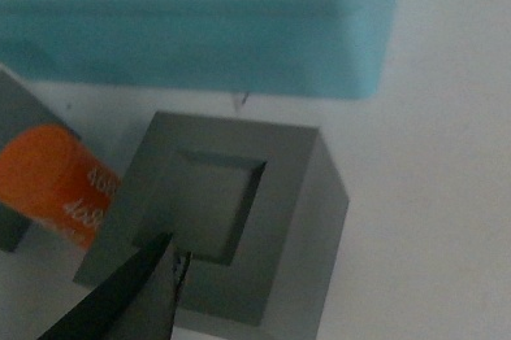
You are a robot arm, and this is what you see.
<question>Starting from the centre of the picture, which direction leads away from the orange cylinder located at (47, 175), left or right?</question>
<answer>right</answer>
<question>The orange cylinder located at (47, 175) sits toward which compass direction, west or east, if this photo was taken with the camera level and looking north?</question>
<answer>west</answer>
